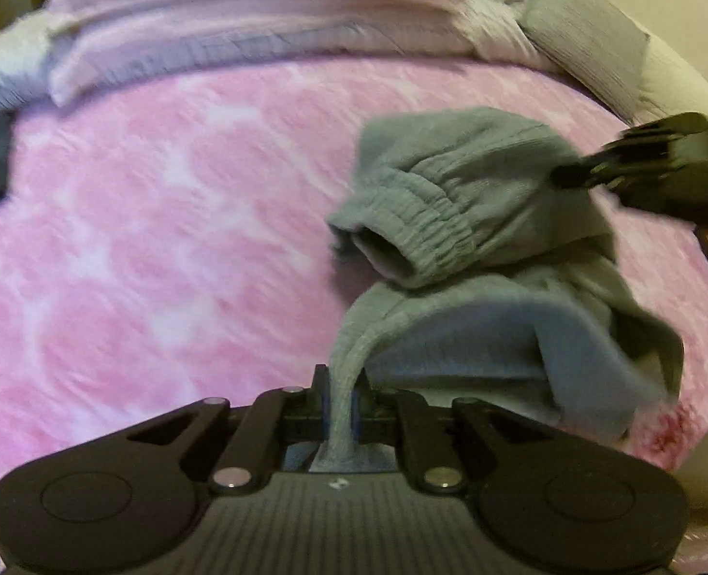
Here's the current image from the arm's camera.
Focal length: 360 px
The range from the camera to the bed at 166,231 is 13 inches.
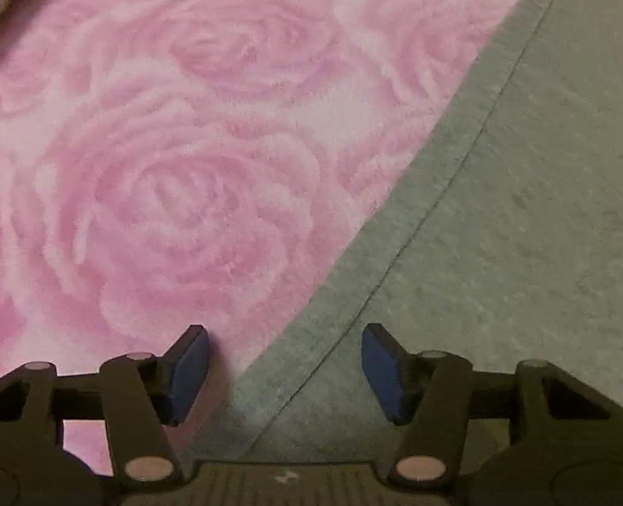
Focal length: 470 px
The range from the camera to the pink rose-patterned blanket at 188,152 is 8 inches.
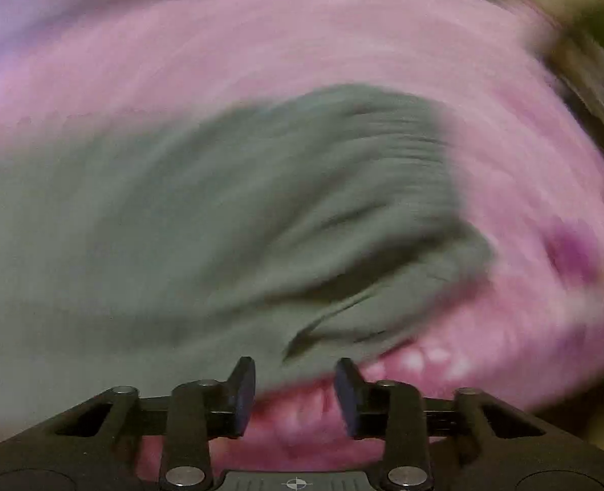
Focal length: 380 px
The range from the camera to the bedspread at 245,41 is 18 inches.
